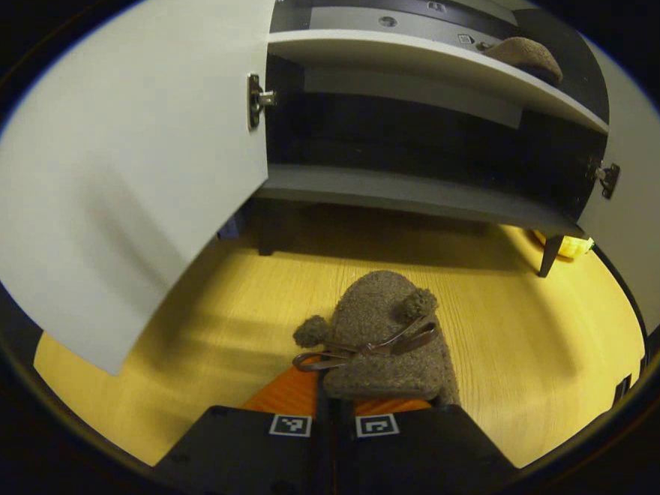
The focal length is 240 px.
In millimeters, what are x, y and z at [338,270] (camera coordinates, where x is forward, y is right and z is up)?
(333, 12, -36)

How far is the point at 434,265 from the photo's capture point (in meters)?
0.339

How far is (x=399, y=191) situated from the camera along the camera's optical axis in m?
0.246

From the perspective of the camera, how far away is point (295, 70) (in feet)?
1.020

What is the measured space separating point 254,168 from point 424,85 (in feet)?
1.354

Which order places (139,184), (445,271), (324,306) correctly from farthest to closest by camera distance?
(445,271)
(324,306)
(139,184)

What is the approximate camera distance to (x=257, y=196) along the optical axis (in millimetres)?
246

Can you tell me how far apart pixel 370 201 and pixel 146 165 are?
199mm

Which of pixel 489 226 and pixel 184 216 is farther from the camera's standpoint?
pixel 489 226

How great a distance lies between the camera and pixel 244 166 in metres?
0.195

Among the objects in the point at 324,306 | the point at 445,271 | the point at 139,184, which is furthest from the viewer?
the point at 445,271

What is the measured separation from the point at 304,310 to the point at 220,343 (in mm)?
111

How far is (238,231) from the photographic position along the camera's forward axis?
0.392m

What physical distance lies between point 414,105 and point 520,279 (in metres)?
0.429

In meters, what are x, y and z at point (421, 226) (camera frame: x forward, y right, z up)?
(0.422, 0.169, 0.045)

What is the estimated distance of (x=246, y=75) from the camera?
14.4cm

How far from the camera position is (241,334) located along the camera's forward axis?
0.804ft

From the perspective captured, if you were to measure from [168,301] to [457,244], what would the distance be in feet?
1.541

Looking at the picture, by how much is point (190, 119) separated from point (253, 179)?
0.373ft

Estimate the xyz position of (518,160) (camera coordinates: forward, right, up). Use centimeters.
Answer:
(37.4, 41.7, 21.7)

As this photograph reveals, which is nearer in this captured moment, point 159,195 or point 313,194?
point 159,195

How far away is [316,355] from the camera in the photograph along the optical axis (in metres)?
0.124

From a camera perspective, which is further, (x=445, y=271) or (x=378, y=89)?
(x=378, y=89)
